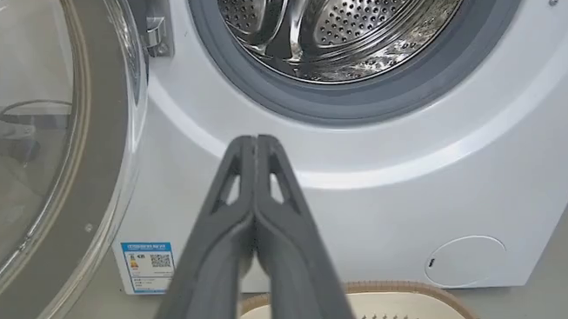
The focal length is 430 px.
[INFO] depth at the point at (379, 110): 19in
[INFO] the point at (429, 110) distance from viewpoint: 19in
[INFO] the point at (395, 69) distance from the point at (542, 14): 6in
[INFO] the point at (271, 37) minus the point at (476, 252) depth: 8in
[INFO] camera-to-point at (395, 69) distance: 20in
